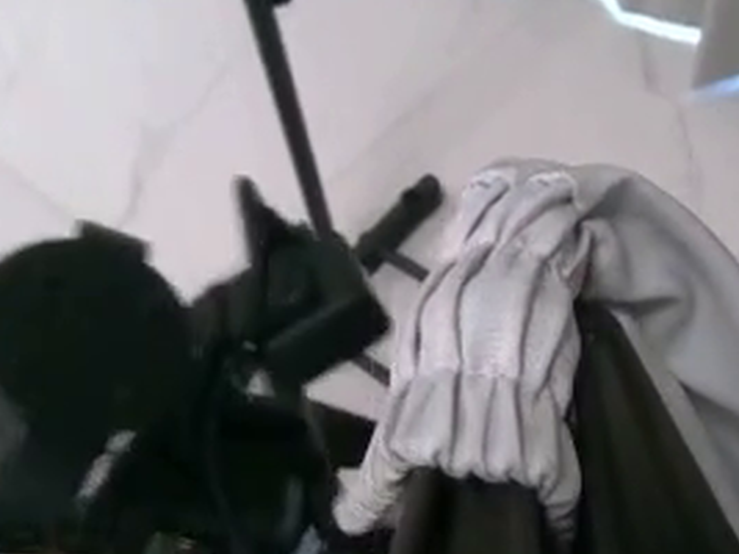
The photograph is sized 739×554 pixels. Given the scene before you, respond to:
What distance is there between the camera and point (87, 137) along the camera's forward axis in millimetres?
1418

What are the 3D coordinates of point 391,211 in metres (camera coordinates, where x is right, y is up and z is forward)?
(0.034, 0.088, 1.225)

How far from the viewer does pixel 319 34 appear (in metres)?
1.49

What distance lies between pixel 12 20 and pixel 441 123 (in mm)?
772

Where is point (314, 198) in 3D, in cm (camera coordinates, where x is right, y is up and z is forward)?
(-5.9, 8.9, 104.0)

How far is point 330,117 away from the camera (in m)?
1.38

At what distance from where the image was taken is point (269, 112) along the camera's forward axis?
1.40 meters

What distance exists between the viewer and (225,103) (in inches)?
55.97

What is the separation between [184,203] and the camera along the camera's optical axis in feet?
4.32

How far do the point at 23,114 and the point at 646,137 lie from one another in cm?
95.5

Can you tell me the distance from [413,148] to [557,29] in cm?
33.6

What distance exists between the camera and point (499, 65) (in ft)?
4.62

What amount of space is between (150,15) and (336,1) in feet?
1.01

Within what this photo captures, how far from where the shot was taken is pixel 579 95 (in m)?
1.36

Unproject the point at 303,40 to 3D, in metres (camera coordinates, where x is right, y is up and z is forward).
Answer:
(-0.101, 0.380, 1.487)

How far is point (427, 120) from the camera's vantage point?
1361mm
